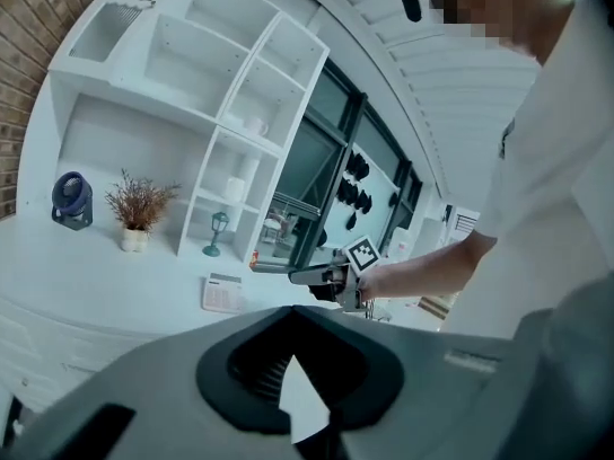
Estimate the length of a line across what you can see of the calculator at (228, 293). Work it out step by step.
True span ≈ 11.6 cm
Edge pixels: (203, 290), (243, 296)
Span in pixels = √((243 - 203)² + (296 - 290)²) = 40 px
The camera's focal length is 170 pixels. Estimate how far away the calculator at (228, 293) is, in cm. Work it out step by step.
Depth = focal length × true span / span in pixels = 170 × 11.6 / 40 = 49.3 cm
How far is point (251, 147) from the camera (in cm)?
65.2
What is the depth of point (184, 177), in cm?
73.7
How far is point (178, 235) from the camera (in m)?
0.75
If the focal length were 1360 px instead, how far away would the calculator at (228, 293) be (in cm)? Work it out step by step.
Depth = focal length × true span / span in pixels = 1360 × 11.6 / 40 = 394.4 cm
